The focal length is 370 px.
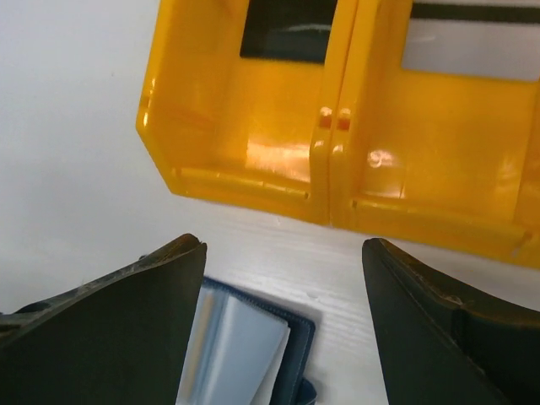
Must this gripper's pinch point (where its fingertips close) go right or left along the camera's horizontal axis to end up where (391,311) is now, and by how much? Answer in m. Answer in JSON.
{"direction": "right", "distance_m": 0.032}

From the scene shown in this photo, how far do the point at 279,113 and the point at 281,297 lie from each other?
0.140m

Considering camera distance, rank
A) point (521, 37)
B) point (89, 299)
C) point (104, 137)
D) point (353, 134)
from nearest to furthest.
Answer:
1. point (89, 299)
2. point (353, 134)
3. point (521, 37)
4. point (104, 137)

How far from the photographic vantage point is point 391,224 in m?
0.218

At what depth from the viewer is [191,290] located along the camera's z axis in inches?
5.27

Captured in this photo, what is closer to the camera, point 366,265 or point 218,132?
point 366,265

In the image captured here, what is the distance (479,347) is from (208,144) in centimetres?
25.8

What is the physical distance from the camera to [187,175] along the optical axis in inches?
10.12

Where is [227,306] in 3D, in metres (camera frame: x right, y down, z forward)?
(-0.033, 0.081, 0.285)

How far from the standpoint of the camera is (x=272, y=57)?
0.281m

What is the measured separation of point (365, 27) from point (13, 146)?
0.355 metres

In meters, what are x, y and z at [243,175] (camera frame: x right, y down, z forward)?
(-0.017, -0.018, 0.246)

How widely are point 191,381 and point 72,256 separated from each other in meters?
0.158

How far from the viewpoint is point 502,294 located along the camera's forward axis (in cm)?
22.6

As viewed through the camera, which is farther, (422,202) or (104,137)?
(104,137)

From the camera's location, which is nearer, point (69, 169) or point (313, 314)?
point (313, 314)

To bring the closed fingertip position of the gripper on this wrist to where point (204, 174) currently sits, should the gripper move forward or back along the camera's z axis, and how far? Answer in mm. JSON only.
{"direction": "forward", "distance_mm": 103}

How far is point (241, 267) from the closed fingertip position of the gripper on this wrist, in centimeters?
14.3

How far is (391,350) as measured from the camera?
10.9 cm

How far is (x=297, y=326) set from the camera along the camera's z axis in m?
0.266

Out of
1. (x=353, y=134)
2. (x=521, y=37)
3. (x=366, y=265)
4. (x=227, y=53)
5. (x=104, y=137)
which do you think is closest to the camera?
(x=366, y=265)

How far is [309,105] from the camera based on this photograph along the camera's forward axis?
0.270 meters

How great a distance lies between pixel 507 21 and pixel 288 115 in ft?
0.519

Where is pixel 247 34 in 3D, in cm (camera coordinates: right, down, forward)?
(-1.7, -13.3, 28.7)

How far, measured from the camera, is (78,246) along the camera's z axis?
33.8 cm

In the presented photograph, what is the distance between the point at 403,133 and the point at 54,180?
314mm

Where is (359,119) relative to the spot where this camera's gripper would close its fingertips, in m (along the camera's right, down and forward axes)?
(0.045, -0.063, 0.049)
